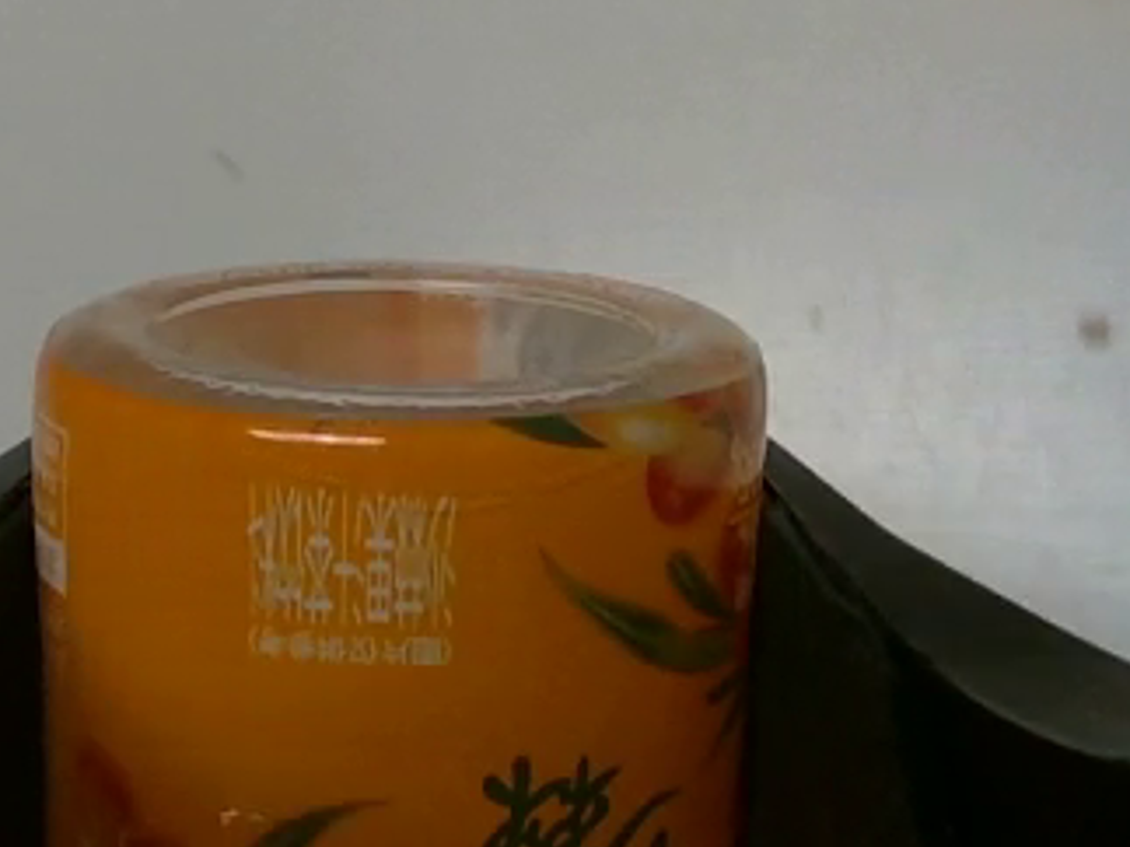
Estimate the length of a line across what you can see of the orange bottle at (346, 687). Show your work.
True span ≈ 5.4 cm
Edges: (47, 687), (739, 687)
Span in the image = 739 − 47 = 692 px
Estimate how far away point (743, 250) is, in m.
0.309
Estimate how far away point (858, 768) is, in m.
0.088
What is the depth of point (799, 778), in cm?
10.4
